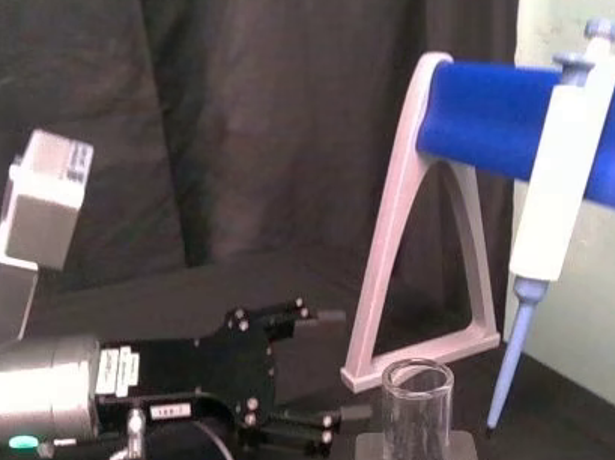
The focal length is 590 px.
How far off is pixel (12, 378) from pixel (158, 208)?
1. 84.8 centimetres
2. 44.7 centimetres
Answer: 2
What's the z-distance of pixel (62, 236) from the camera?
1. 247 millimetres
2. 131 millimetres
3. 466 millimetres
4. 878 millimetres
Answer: 1
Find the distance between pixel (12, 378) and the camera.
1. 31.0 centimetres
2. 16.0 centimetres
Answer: 1
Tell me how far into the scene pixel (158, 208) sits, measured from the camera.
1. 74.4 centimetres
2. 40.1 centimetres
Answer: 1
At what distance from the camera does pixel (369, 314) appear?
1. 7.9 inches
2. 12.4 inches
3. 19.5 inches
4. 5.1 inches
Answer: 3
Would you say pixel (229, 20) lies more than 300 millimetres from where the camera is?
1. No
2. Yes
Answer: 2
